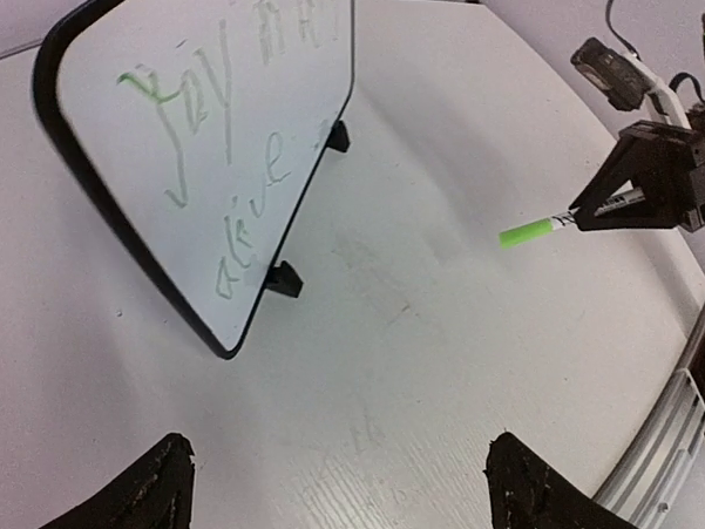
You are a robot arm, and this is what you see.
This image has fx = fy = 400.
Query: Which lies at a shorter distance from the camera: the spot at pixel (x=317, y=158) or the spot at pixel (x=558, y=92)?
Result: spot at pixel (x=317, y=158)
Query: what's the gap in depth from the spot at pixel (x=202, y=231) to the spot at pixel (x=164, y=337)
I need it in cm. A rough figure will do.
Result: 8
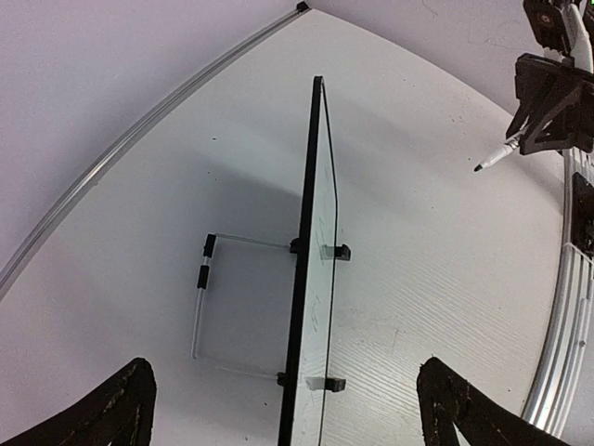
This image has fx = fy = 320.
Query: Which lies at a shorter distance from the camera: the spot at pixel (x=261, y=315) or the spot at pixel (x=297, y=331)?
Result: spot at pixel (x=297, y=331)
